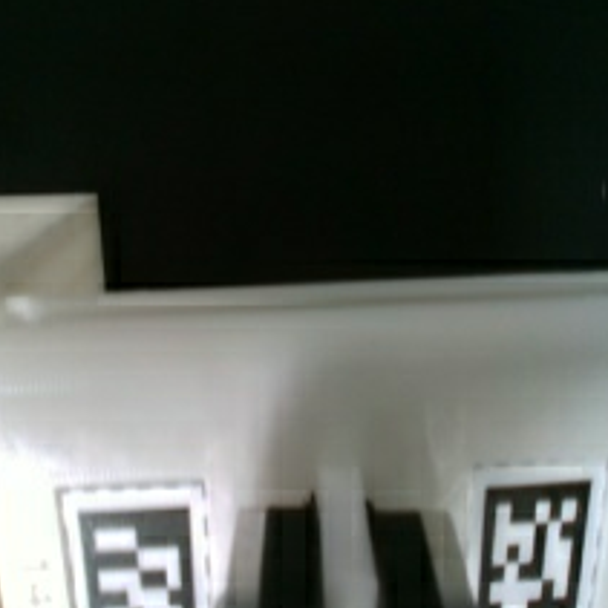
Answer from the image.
the tag at x=133, y=554/the surface at x=566, y=182 closer to camera: The tag at x=133, y=554.
the surface at x=344, y=260 depth value: 13.3 cm.
the surface at x=445, y=188 distance from viewpoint: 13.0 cm.
distance the tag at x=133, y=554 to the surface at x=459, y=338: 6.3 cm.
the surface at x=459, y=338 depth: 7.9 cm.
range the surface at x=1, y=419 to the surface at x=4, y=531: 1.3 cm.
the surface at x=125, y=485 depth: 8.3 cm.
the surface at x=125, y=485 distance from the surface at x=344, y=260: 7.1 cm.
